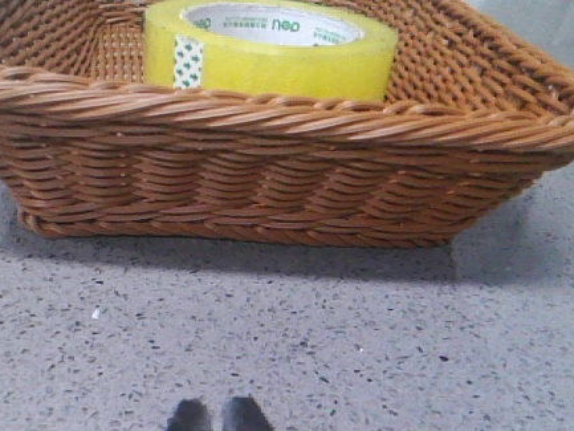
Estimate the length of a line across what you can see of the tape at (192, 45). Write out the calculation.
Actual size ≈ 10.6 cm
Opposite edges: (144, 38), (393, 55)
Size in the image = √((393 − 144)² + (55 − 38)²) = 250 px
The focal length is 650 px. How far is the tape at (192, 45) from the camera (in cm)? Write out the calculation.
Depth = focal length × actual size ÷ size in the image = 650 × 10.6 ÷ 250 = 27.6 cm
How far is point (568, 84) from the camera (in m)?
0.244
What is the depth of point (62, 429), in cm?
17.5
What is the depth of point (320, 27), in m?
0.321
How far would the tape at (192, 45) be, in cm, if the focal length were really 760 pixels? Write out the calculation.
Depth = focal length × actual size ÷ size in the image = 760 × 10.6 ÷ 250 = 32.2 cm
